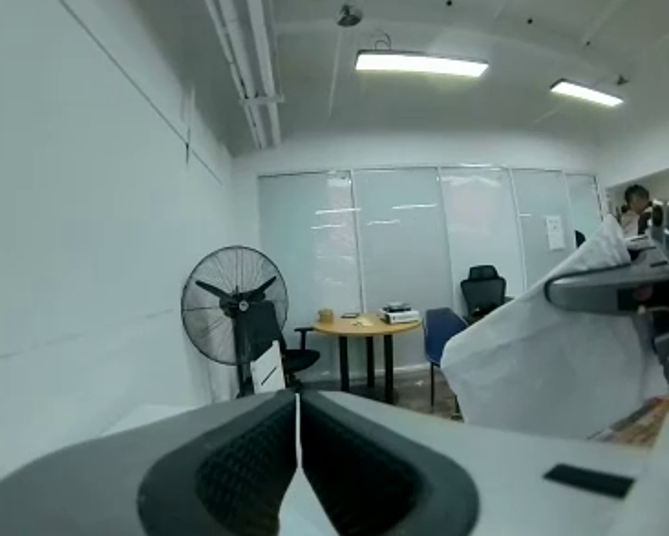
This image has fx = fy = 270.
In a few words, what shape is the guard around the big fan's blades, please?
Round, like a circle.
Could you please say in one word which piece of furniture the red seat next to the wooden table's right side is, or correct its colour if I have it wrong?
Blue
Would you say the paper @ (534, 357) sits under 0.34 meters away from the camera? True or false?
true
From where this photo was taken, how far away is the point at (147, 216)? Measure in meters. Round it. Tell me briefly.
The point at (147, 216) sits about 1.1 meters away.
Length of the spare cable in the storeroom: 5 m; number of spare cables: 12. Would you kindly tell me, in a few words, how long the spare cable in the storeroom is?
It is 5 m long.
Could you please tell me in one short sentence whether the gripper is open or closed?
The gripper is closed, with its fingertips touching or nearly so.
